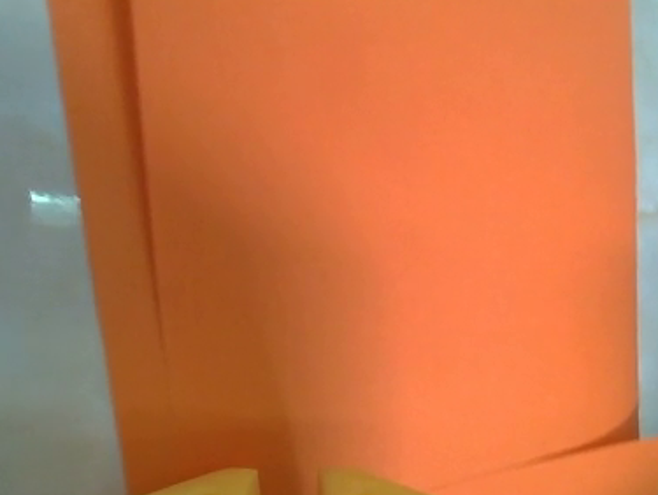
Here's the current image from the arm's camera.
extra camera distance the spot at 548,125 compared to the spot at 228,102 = 3.1 centimeters
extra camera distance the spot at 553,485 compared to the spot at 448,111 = 2.4 centimeters
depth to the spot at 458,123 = 10.6 centimeters
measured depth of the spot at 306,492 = 9.9 centimeters
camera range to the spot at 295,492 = 9.8 centimeters
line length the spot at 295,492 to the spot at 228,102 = 5.5 centimeters
